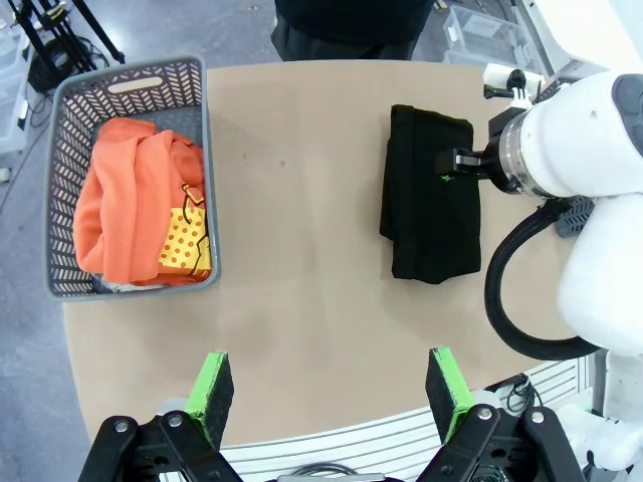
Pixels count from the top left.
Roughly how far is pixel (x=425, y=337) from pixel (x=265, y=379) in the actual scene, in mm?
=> 250
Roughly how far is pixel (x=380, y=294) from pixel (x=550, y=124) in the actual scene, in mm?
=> 361
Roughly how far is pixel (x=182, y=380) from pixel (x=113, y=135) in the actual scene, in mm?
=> 366
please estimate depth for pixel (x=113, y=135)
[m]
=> 0.444
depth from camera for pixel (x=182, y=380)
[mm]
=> 471
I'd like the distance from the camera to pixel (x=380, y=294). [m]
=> 0.534
